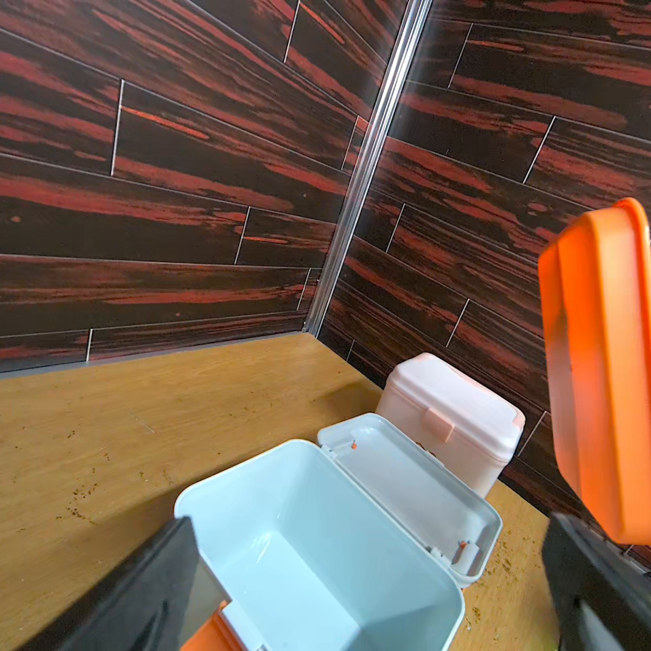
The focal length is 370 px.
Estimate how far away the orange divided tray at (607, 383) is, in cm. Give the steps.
True span ~ 20.2 cm
Edges: (590, 212), (621, 544)
Span in the image = sqrt((621 - 590)**2 + (544 - 212)**2) = 333 px
Distance from the camera = focal length * true span / span in the image = 370 * 20.2 / 333 = 22.4 cm
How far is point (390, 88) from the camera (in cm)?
79.8
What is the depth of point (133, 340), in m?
0.62
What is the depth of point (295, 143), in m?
0.70
